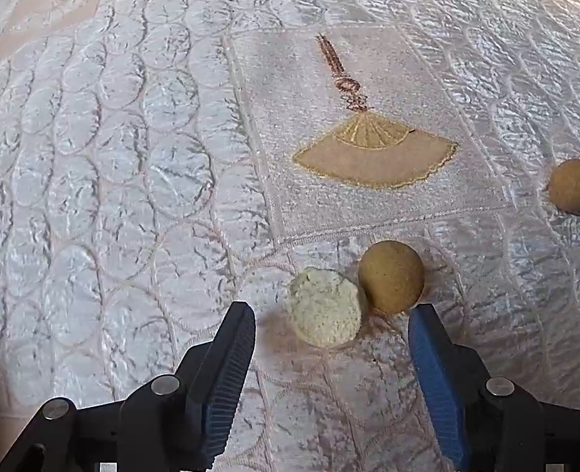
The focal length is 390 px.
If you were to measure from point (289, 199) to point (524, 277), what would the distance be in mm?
104

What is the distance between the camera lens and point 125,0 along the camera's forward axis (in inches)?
8.75

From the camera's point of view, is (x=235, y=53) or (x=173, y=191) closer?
(x=173, y=191)

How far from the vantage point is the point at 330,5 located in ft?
0.70

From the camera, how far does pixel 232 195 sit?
15.7 cm

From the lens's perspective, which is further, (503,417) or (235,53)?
(235,53)

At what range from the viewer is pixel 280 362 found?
0.13 m

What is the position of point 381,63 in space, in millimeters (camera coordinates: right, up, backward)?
(48, 93, -189)

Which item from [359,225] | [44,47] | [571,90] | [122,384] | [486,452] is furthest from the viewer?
[44,47]

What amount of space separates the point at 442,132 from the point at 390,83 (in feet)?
0.13

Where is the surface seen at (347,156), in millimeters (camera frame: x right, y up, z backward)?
(25, 35, -164)

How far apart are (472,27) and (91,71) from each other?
0.24m

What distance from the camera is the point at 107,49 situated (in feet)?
0.66

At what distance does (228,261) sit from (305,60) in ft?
0.38

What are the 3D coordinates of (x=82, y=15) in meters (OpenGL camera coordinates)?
(-0.158, 0.158, -0.220)

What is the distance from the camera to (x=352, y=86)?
0.595 feet

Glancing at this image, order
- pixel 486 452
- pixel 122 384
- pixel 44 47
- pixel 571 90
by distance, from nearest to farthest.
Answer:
pixel 486 452 < pixel 122 384 < pixel 571 90 < pixel 44 47

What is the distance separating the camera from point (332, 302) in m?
0.12

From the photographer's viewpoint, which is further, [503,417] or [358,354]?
[358,354]

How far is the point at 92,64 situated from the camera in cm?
19.6

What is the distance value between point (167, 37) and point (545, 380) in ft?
0.86

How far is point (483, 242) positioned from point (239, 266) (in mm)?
100

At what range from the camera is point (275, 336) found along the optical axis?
13.4 cm
